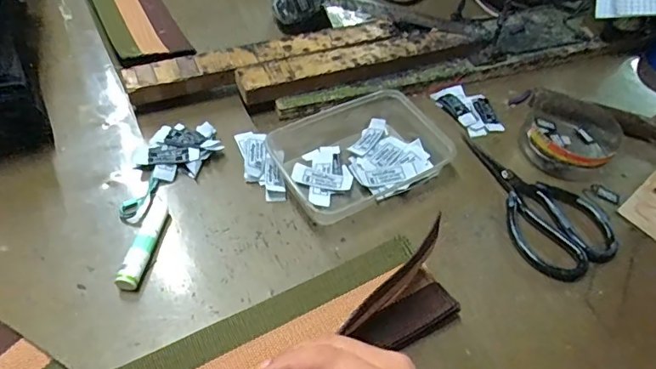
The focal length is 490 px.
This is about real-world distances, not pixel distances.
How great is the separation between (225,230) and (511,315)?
0.868 feet

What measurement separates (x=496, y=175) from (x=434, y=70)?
6.45 inches

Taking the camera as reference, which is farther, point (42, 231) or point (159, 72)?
point (159, 72)

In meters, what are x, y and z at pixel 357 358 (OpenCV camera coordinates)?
(0.016, 0.094, 0.264)

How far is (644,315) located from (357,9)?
0.460m

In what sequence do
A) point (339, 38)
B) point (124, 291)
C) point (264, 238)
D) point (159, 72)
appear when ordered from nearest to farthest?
point (124, 291)
point (264, 238)
point (159, 72)
point (339, 38)

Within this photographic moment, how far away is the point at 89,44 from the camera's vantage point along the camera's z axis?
60.1cm

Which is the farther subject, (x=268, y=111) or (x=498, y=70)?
(x=498, y=70)

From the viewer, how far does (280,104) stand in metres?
0.544

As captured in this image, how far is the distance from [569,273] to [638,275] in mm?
71

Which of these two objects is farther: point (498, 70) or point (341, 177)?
point (498, 70)

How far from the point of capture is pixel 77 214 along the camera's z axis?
0.447 meters

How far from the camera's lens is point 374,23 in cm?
61.1

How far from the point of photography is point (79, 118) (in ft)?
1.716

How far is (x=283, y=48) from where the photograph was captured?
56.5cm

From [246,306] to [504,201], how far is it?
0.277 metres

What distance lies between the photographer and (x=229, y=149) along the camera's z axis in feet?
1.682

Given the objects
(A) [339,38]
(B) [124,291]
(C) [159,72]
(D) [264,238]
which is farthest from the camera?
(A) [339,38]

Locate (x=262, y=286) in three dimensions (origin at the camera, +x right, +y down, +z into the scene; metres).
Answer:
(-0.056, 0.088, 0.419)

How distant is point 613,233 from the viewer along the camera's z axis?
0.481 m

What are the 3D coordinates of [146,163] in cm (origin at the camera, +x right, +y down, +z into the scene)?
(-18.0, -2.1, 48.2)

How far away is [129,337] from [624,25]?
698mm

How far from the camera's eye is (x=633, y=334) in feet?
1.375
